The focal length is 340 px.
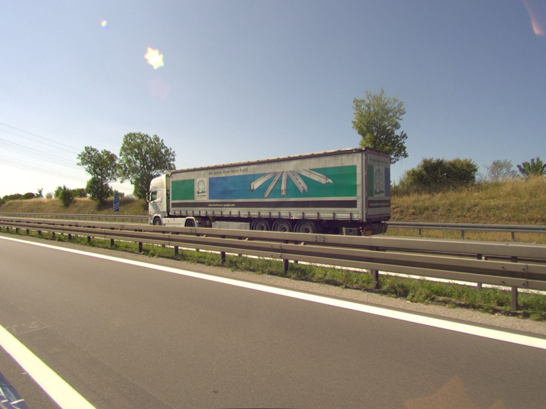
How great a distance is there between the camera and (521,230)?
15.7 m

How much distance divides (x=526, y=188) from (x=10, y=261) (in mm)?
24531

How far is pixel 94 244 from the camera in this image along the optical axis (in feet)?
42.9

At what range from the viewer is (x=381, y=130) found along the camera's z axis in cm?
2598

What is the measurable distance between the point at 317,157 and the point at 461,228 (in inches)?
326

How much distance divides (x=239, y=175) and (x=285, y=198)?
3.31m

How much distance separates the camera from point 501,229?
16.2m

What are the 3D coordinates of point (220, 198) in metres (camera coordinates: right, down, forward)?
(-2.94, -0.34, 18.90)

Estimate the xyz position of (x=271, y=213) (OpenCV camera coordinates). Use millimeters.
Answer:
(-99, 436, 16626)

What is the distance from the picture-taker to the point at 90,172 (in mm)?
51114

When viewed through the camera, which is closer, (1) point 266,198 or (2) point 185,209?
(1) point 266,198

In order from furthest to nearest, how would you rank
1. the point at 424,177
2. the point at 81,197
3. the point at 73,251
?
the point at 81,197 → the point at 424,177 → the point at 73,251

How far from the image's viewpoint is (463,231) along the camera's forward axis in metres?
19.2

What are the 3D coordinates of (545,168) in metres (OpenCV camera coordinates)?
(17.31, -2.21, 22.41)

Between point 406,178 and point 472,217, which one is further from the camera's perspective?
point 472,217

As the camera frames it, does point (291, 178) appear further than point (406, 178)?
Yes

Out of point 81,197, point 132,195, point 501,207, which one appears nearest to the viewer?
point 501,207

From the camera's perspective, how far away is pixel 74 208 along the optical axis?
187ft

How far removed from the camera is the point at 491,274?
15.6ft

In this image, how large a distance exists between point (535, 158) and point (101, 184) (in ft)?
172

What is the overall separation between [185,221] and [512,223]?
59.7ft

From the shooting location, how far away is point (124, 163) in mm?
43248

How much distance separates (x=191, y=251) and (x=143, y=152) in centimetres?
3825
